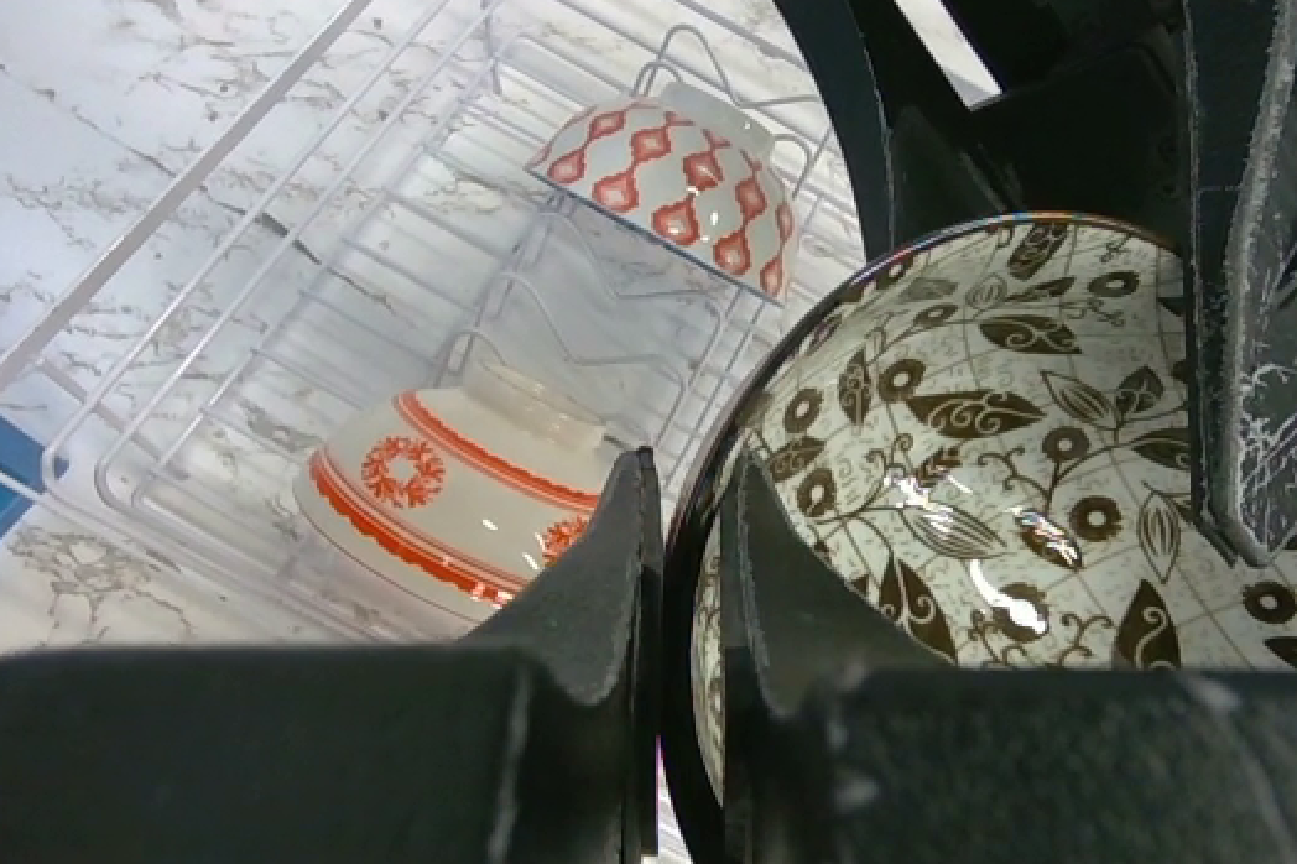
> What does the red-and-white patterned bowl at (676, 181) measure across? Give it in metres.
about 0.088 metres
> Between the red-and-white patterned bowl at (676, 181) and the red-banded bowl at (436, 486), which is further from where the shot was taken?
the red-and-white patterned bowl
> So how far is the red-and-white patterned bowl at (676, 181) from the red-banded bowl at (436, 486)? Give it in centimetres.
about 13.2 centimetres
